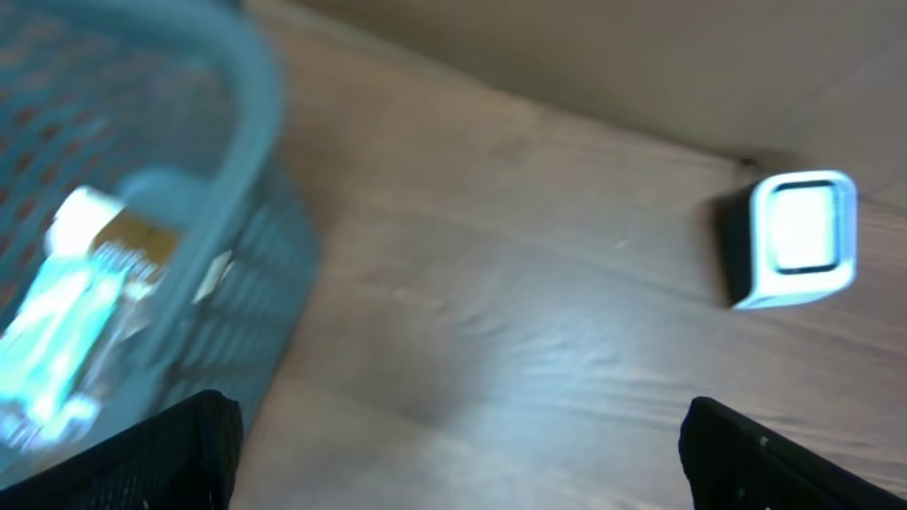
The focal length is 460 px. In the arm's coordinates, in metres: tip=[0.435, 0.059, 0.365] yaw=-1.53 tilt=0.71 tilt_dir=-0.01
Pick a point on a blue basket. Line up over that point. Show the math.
Blue basket: at (243, 169)
Going straight down, the gripper lands at: (437, 385)
Offset right in the image ≈ -0.091 m
Offset up in the image ≈ 0.098 m
Image right, in the arm's axes = (cos(yaw), sin(yaw)) = (cos(-1.53), sin(-1.53)) = (0.041, -0.999)
Image up, in the arm's axes = (-sin(yaw), cos(yaw)) = (0.999, 0.041)
Move = offset right × image right + offset up × image up = -0.091 × (0.041, -0.999) + 0.098 × (0.999, 0.041) = (0.094, 0.095) m
Goal = tip + move = (0.435, 0.059) + (0.094, 0.095) = (0.529, 0.154) m
Length of the move = √(0.094² + 0.095²) = 0.134 m
Lined up before the move (within 0.02 m)? 0.134 ≥ 0.02, so no
